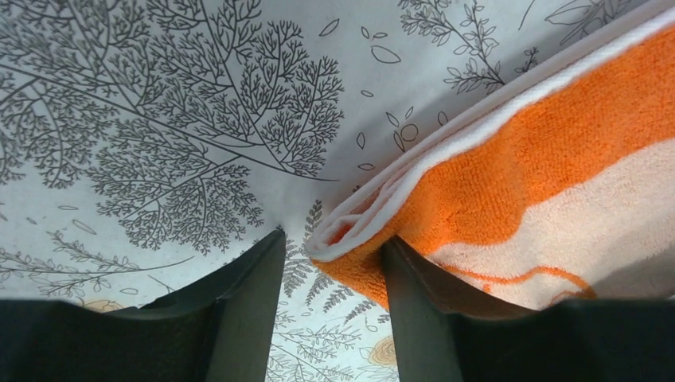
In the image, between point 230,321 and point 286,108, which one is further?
point 286,108

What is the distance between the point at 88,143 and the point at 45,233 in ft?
0.148

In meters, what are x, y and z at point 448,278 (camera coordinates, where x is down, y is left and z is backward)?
(0.023, -0.030, -0.093)

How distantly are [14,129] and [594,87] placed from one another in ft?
0.622

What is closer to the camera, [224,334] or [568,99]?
[224,334]

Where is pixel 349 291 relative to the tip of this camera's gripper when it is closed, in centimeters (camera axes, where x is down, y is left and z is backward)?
(3.3, -0.8, -3.4)

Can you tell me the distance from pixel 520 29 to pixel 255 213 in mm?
120

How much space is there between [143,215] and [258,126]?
58 mm

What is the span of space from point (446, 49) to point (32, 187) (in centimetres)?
15.1

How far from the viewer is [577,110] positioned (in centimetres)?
12.0

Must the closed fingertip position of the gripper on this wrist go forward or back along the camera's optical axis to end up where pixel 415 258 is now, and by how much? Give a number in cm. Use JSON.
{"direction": "back", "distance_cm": 4.0}

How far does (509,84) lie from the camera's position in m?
0.126

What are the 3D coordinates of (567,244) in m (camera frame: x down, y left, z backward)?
(0.025, -0.113, -0.169)

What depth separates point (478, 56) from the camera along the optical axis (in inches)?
4.77

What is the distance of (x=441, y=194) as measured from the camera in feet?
0.428

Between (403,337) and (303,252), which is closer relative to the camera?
(403,337)

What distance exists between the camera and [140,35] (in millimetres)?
98

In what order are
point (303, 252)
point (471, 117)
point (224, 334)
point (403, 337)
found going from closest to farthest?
point (224, 334) → point (403, 337) → point (471, 117) → point (303, 252)

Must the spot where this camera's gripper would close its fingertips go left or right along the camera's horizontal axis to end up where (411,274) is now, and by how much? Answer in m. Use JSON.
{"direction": "right", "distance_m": 0.023}

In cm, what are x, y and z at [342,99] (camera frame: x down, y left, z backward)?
(-3.3, -0.1, -12.1)

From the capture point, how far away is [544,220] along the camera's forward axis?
15.5cm

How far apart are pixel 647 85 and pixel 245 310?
0.152 m

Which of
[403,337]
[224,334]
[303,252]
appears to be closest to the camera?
[224,334]

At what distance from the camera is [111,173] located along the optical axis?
12.0 cm

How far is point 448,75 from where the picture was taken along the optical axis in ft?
0.404

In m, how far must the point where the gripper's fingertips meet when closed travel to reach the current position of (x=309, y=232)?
0.012

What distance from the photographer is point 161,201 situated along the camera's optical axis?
0.130 m
